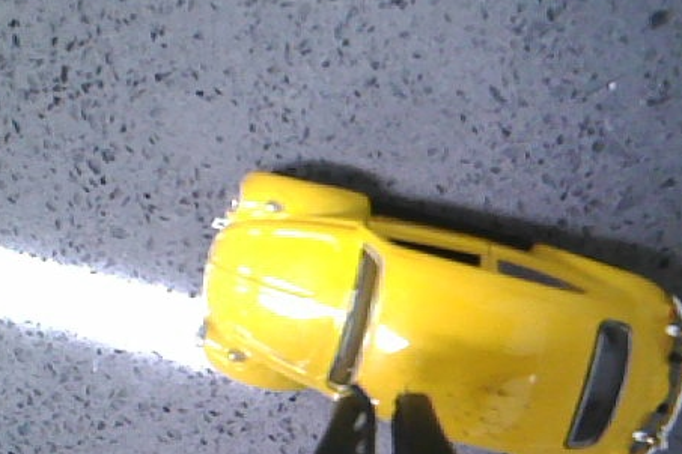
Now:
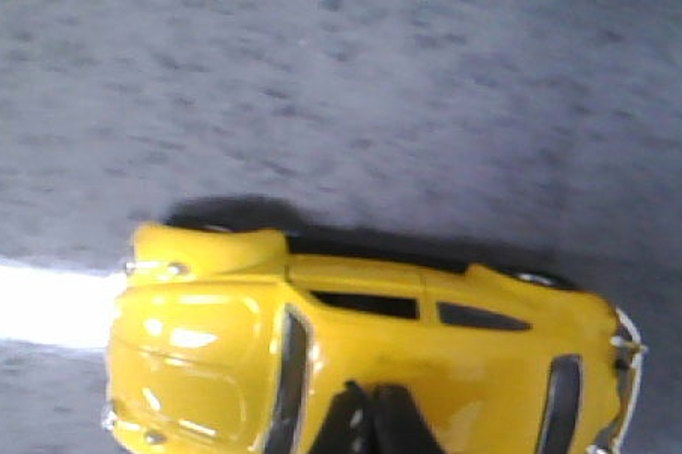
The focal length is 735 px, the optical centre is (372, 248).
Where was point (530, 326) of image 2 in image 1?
moved
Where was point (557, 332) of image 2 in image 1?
moved
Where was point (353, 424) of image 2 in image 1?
on the gripper
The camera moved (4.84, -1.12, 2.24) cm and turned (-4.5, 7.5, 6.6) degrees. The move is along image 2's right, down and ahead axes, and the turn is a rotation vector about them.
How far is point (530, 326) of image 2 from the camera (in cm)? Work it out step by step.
Match in image 1: it moved, so can't triangulate
Estimated depth ≈ 13.3 cm
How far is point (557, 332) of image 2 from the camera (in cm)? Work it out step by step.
Match in image 1: it moved, so can't triangulate
Estimated depth ≈ 13.4 cm
